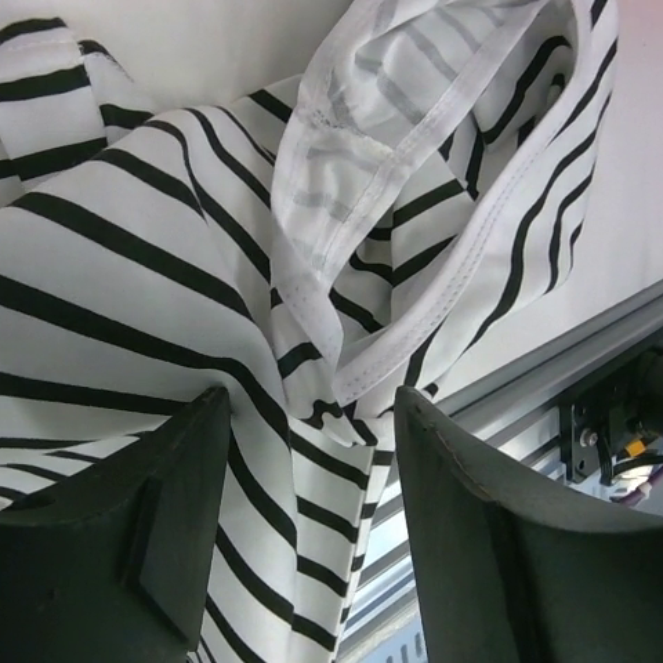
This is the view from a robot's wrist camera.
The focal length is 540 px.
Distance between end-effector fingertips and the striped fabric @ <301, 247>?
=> 4.5 centimeters
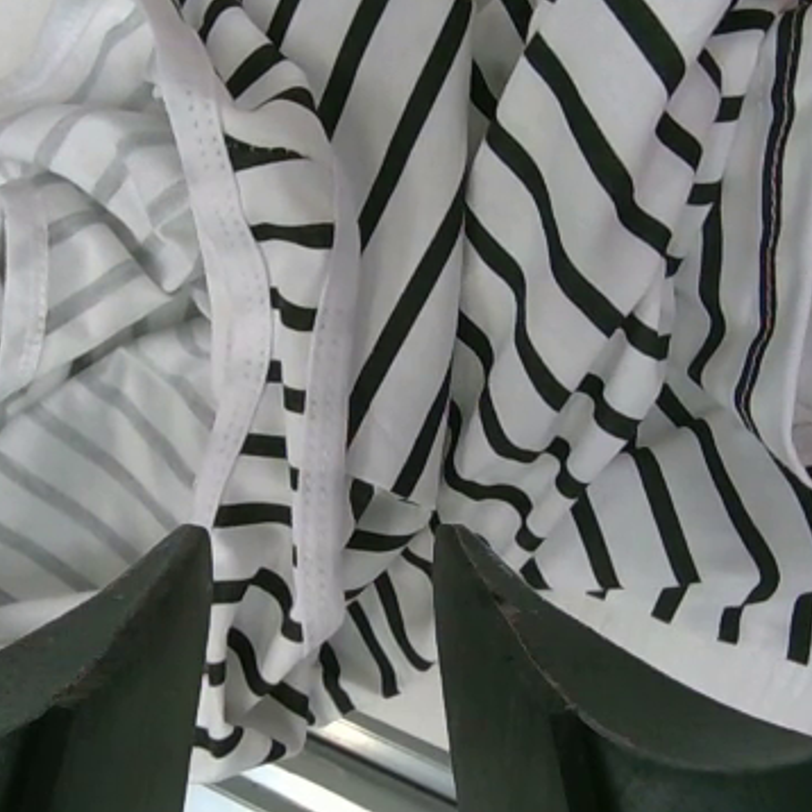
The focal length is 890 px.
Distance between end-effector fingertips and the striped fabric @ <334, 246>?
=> 6.5 centimeters
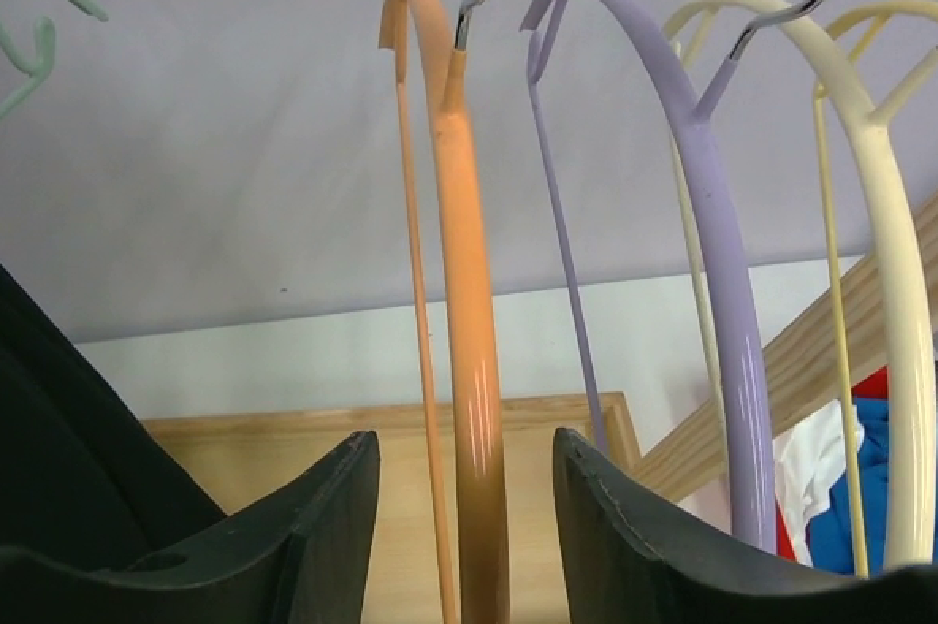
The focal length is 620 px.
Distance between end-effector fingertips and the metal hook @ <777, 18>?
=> 18.0 centimeters
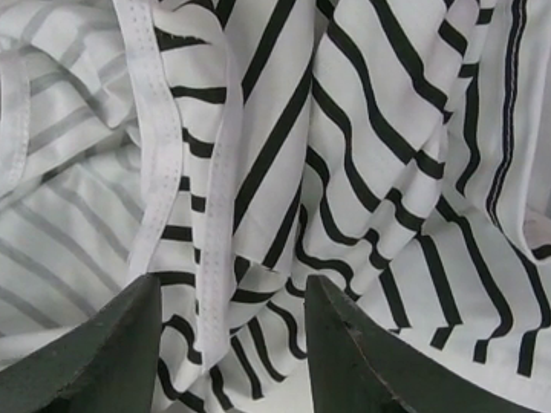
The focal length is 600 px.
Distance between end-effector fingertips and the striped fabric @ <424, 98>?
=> 8.5 centimeters
